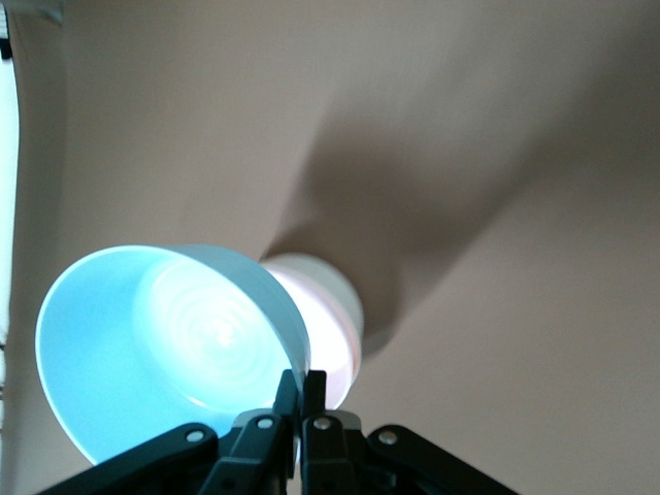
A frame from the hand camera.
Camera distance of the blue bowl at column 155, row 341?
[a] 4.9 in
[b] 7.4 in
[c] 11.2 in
b
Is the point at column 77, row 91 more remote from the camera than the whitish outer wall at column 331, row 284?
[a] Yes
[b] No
a
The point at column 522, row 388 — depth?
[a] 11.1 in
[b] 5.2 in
a
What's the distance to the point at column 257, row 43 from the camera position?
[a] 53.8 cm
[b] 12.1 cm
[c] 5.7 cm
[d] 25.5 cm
d
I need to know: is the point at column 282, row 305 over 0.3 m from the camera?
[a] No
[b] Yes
a
